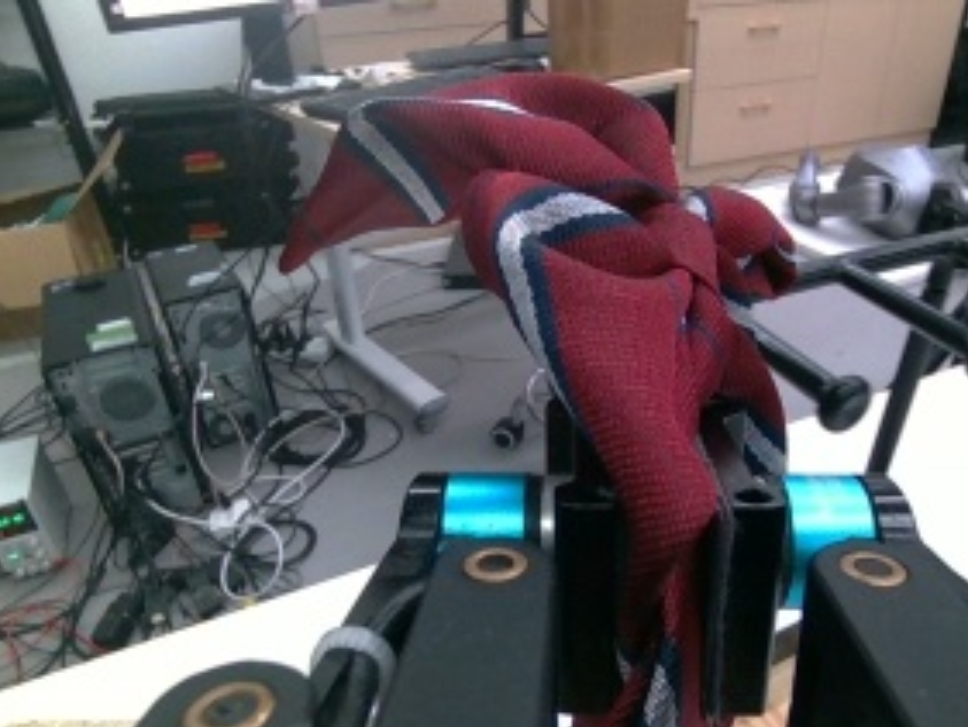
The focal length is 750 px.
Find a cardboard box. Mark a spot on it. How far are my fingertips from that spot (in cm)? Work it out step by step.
Where the fingertips would meet: at (628, 462), depth ≈ 11.4 cm
Cardboard box: at (618, 39), depth ≈ 143.3 cm
Ahead = object depth - fingertip depth = 143.3 - 11.4 = 131.9 cm
Right of the fingertips ≈ 9.2 cm
Down from the fingertips ≈ -72.5 cm
Distance = √(ahead² + right² + down²) = √(131.9² + 9.2² + (-72.5)²) = 150.8 cm
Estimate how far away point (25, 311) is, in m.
1.921
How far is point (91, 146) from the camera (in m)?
2.224
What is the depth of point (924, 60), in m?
3.051
